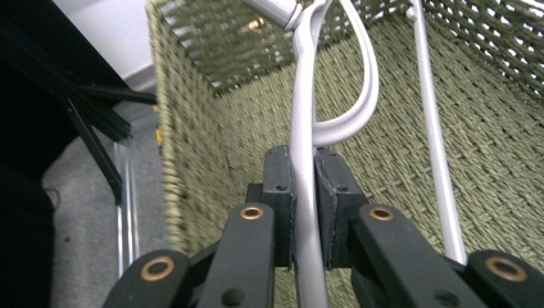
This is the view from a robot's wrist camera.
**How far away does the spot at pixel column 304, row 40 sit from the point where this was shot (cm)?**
15.3 cm or so.

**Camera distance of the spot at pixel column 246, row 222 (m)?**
Estimated at 0.068 m.

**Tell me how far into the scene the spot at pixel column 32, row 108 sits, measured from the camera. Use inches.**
Estimated at 38.4 in.

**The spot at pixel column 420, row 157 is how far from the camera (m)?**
The depth is 0.220 m.

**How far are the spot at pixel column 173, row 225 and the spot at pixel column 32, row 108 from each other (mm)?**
Estimated: 1193 mm.

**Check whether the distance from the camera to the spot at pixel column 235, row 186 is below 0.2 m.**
No

